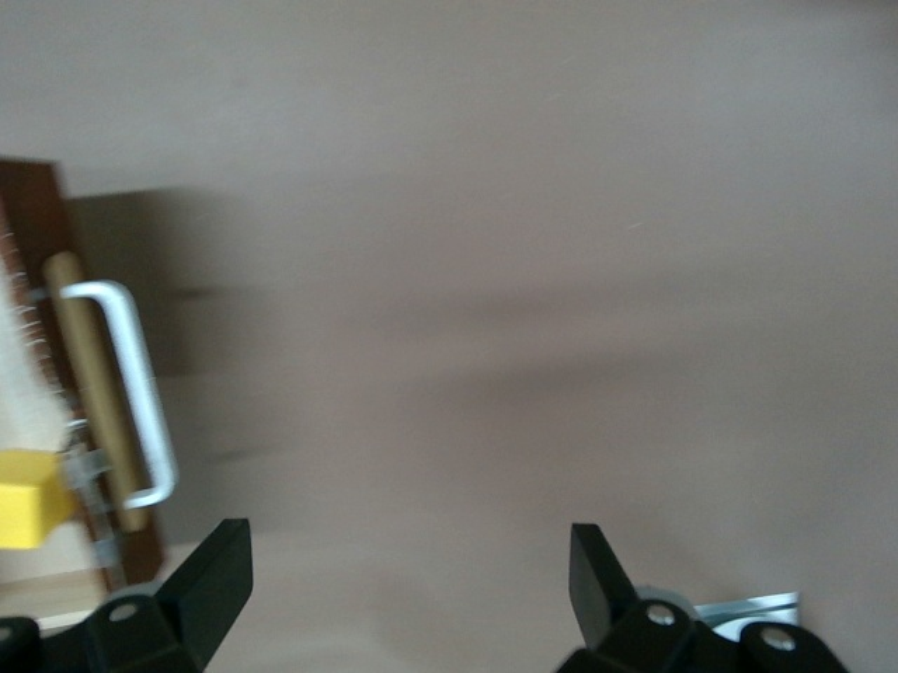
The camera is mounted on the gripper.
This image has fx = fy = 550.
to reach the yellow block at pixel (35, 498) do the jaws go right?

no

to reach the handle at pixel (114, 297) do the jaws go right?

no

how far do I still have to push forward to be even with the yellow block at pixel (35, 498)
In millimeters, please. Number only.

199

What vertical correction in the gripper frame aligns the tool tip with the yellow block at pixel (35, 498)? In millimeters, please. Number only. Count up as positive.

-73

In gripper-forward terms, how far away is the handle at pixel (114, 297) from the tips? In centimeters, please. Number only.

20.3

